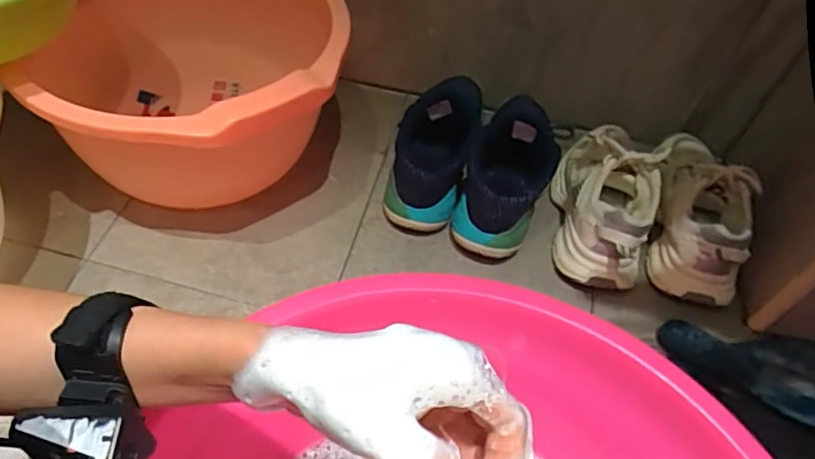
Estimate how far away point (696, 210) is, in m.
0.65
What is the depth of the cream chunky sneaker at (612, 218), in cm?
70.6
